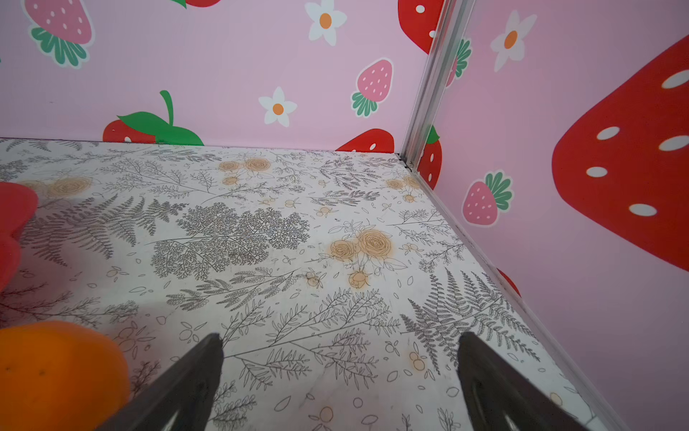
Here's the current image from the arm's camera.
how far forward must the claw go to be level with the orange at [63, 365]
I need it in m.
0.008 m
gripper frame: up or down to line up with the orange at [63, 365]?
down
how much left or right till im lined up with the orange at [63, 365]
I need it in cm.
12.5 cm to the left
